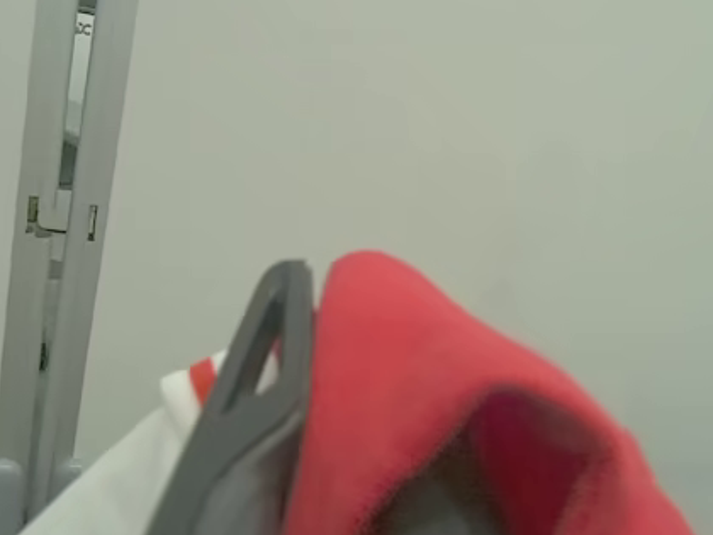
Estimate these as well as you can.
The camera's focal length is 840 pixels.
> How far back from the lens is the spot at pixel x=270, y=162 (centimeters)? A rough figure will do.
82 cm.
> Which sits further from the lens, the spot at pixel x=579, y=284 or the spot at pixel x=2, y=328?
The spot at pixel x=579, y=284.
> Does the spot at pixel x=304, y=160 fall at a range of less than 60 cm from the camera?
No.
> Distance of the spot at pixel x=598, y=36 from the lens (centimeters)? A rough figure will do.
90 cm.
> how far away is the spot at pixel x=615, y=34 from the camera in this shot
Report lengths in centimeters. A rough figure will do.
91 cm.
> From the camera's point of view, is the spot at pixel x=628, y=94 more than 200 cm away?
No.
